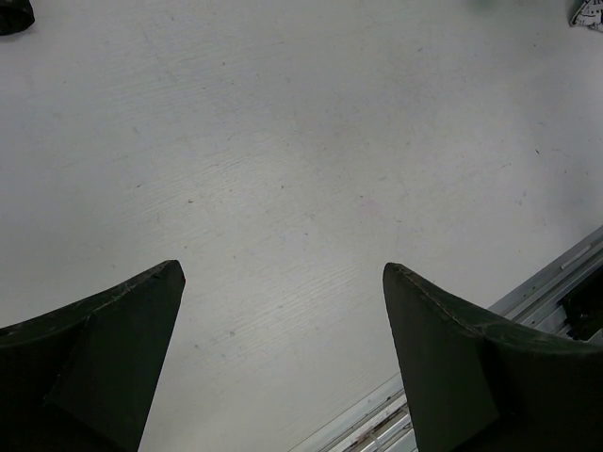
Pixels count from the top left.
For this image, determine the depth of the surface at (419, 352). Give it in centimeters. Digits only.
10.6
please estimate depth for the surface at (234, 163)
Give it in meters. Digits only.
0.369
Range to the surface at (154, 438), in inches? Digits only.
12.7
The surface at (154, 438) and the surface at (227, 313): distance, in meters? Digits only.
0.124
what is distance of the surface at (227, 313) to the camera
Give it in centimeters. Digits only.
35.4
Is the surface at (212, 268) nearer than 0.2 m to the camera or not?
no
